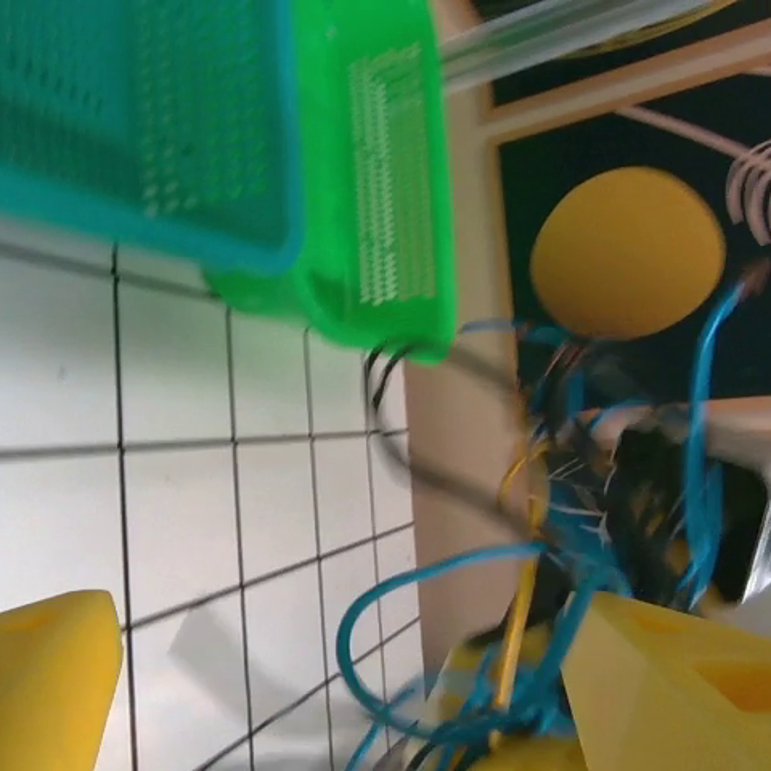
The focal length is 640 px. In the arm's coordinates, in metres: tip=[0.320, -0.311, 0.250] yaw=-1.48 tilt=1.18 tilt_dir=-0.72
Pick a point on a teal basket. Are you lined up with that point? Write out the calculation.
Teal basket: at (132, 121)
Spot straight below the gripper: left of the picture
Offset right in the picture ≈ 0.139 m
Offset up in the picture ≈ 0.251 m
Picture right, in the arm's axes = (cos(yaw), sin(yaw)) = (cos(-1.48), sin(-1.48)) = (0.091, -0.996)
Picture up, in the arm's axes = (-sin(yaw), cos(yaw)) = (0.996, 0.091)
Move = offset right · picture right + offset up · picture up = 0.139 · (0.091, -0.996) + 0.251 · (0.996, 0.091) = (0.263, -0.116) m
New position = tip + move = (0.320, -0.311) + (0.263, -0.116) = (0.583, -0.427) m
Distance to move = √(0.263² + (-0.116)²) = 0.287 m
Lined up (within 0.02 m)? 0.287 ≥ 0.02, so no
